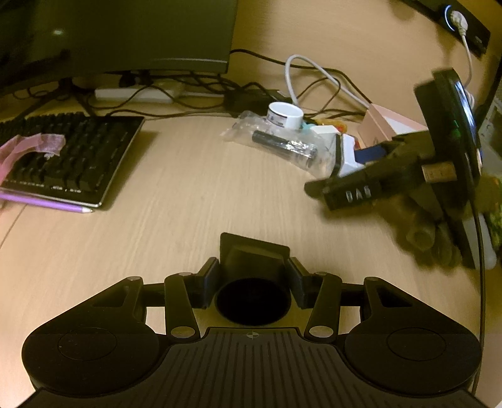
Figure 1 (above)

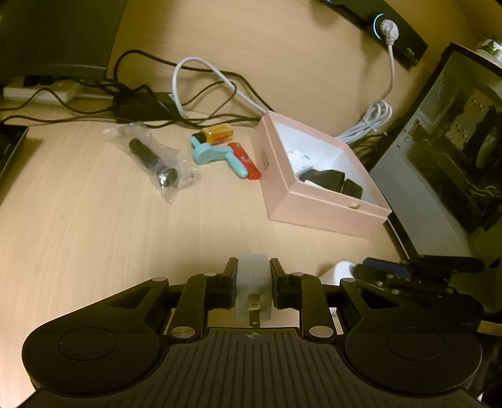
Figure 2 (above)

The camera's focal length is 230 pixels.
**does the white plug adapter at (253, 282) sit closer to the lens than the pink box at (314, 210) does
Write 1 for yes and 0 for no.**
1

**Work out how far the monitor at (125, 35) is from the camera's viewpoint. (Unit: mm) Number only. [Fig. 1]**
225

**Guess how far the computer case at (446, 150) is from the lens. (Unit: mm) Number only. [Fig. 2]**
356

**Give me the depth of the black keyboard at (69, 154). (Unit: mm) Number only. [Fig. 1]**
203

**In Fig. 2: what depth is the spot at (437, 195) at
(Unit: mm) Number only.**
365

